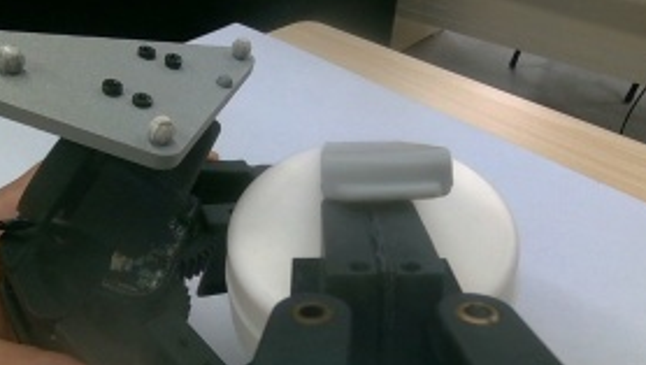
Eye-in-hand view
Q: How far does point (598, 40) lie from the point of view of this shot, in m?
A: Approx. 1.303 m.
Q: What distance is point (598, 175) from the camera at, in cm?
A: Approx. 36.9 cm.
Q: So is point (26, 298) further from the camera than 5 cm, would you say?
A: Yes.
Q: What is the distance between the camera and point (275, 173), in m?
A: Approx. 0.149 m.
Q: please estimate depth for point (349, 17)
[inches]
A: Approx. 49.2 in.
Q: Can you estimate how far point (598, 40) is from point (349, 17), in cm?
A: Approx. 64.1 cm.
